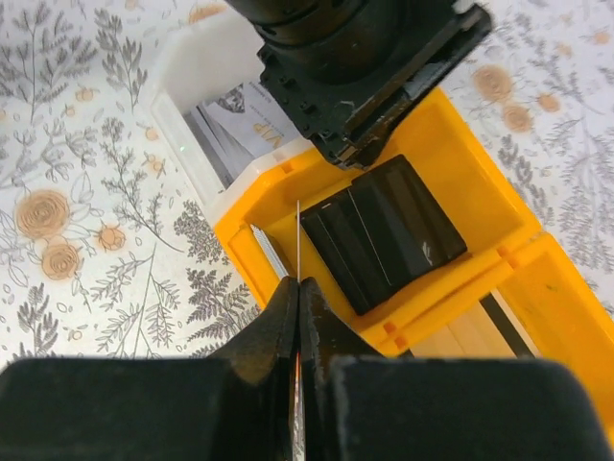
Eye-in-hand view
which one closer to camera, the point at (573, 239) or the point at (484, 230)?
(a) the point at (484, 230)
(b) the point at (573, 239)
a
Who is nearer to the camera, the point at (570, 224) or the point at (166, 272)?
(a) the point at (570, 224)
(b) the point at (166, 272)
b
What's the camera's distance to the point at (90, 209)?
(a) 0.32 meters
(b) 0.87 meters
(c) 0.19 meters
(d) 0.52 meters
a
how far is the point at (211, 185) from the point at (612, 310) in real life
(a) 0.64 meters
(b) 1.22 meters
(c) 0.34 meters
c
